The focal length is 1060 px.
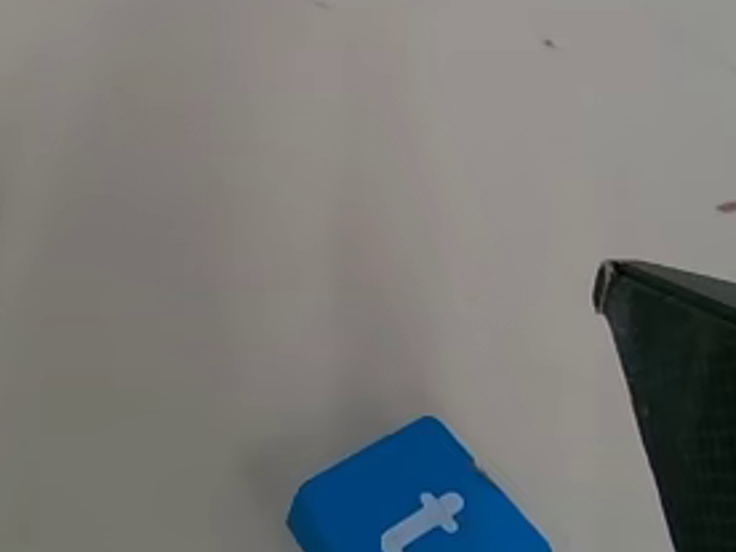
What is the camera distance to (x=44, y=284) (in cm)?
21.1

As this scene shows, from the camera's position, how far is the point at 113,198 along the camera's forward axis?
0.758 ft

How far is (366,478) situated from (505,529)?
0.024m

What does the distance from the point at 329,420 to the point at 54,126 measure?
0.102m

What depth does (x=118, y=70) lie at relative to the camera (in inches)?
10.30

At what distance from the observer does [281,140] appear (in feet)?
0.829

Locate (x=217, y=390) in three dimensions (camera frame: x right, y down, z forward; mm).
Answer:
(-29, 22, 200)

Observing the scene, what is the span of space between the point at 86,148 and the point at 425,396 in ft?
0.325

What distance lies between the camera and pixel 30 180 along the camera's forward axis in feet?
0.758

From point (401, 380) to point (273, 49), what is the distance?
11.0 centimetres

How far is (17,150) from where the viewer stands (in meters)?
0.236

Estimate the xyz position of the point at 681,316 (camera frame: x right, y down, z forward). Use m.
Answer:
(0.026, 0.003, 0.094)

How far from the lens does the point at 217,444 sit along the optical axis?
192mm

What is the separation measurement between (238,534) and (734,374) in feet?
0.371

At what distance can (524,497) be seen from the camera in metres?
0.194

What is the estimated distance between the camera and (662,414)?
9.8 cm

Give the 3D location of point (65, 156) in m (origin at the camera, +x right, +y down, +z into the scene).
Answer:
(-0.071, -0.028, 0.238)
